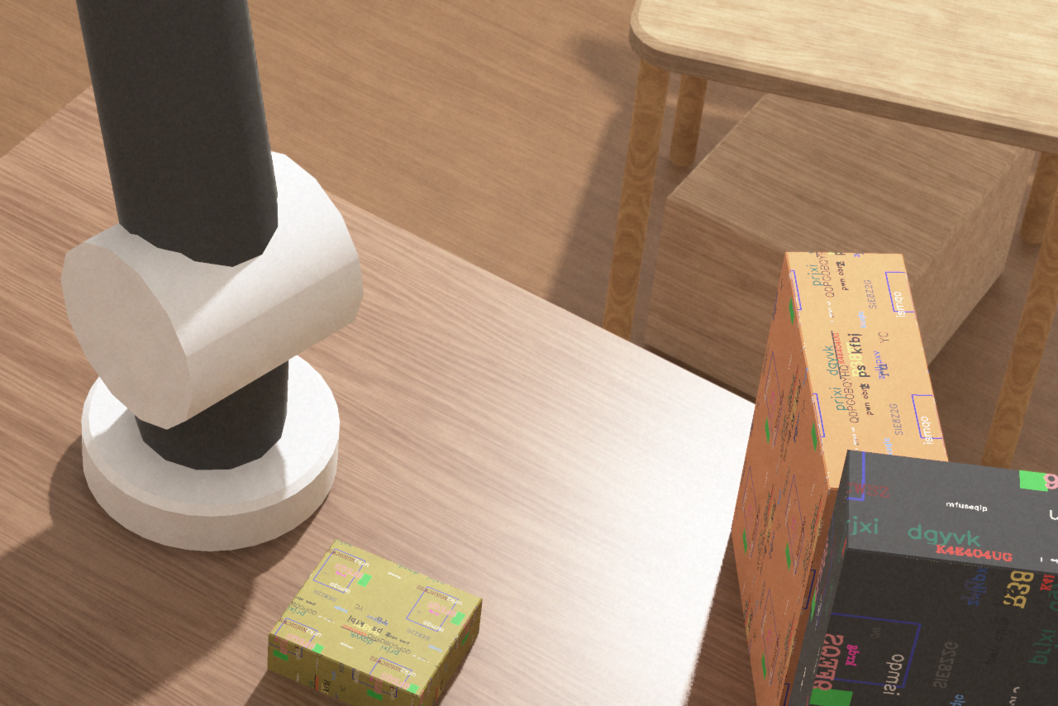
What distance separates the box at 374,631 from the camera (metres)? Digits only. 1.48
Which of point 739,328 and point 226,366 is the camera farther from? point 739,328
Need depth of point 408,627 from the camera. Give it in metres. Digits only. 1.49
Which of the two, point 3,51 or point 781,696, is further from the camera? point 3,51
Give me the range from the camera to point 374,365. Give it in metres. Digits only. 1.65
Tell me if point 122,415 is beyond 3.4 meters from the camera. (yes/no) No
